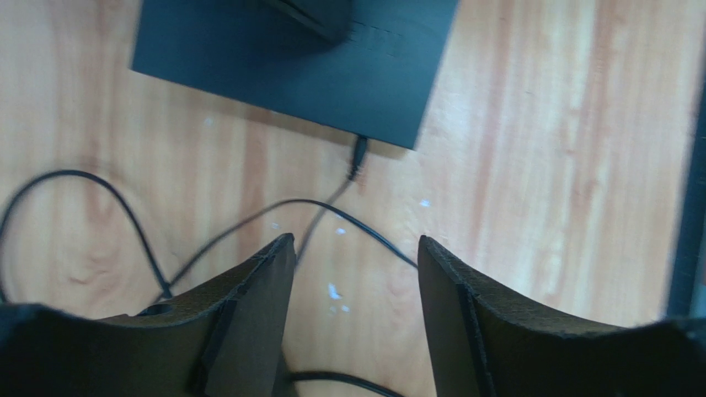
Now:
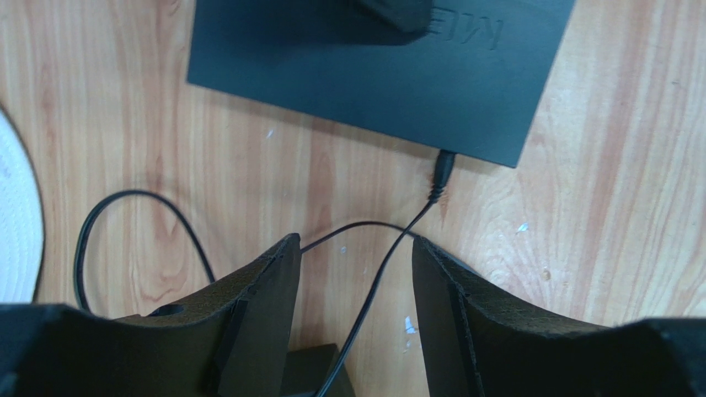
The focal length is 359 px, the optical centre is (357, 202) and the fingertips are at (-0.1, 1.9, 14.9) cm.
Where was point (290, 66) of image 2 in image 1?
[230, 57]
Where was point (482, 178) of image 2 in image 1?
[391, 162]
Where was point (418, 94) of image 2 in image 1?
[337, 86]
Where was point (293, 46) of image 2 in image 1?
[233, 40]
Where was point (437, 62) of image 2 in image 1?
[353, 63]
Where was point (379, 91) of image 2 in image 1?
[306, 82]
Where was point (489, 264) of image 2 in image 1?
[399, 235]
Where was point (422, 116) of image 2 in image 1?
[341, 103]
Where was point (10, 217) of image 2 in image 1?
out of view
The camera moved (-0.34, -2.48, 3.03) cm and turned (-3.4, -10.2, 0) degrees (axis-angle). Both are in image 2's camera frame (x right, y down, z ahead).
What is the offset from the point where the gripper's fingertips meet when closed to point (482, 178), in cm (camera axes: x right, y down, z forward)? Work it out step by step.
Match in image 1: (391, 162)
Lens distortion: small
With the camera's turn undone = (391, 162) rotated by (3.4, 10.2, 0) degrees = (458, 138)
Shift in y = 138 - 178 = -40 px
Pixels from centre = 138 - 202 = -64 px
Depth = (focal length × move down - pixels from centre × move ahead) / shift = (359 × (-2.48) - (-64) × 3.03) / (-40) = (-890.32 - (-193.92)) / (-40) = -696.4 / (-40) = 17.4 cm
Right of the camera = (x - centre x) × depth / focal length = (482 - 357) × 17.4 / 359 = 6.1 cm
Down from the camera = (y - centre y) × depth / focal length = (178 - 202) × 17.4 / 359 = -1.2 cm
Offset = (right, down, depth) - fingertips = (6.1, -1.2, 17.4) - (-0.1, 1.9, 14.9) = (6.2, -3.1, 2.5) cm
Between the fingers? no
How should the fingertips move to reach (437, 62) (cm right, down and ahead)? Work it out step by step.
Match in image 1: (353, 63)
Lens distortion: small
With the camera's turn undone = (353, 63) rotated by (3.4, 10.2, 0) degrees = (418, 36)
Shift in y = 36 - 62 = -26 px
Pixels from centre = 36 - 202 = -166 px
Depth = (focal length × move down - pixels from centre × move ahead) / shift = (359 × (-2.48) - (-166) × 3.03) / (-26) = (-890.32 - (-502.98)) / (-26) = -387.34 / (-26) = 14.9 cm
Right of the camera = (x - centre x) × depth / focal length = (437 - 357) × 14.9 / 359 = 3.3 cm
Down from the camera = (y - centre y) × depth / focal length = (62 - 202) × 14.9 / 359 = -5.8 cm
Offset = (right, down, depth) - fingertips = (3.3, -5.8, 14.9) - (-0.1, 1.9, 14.9) = (3.4, -7.7, 0.0) cm
Between the fingers? no
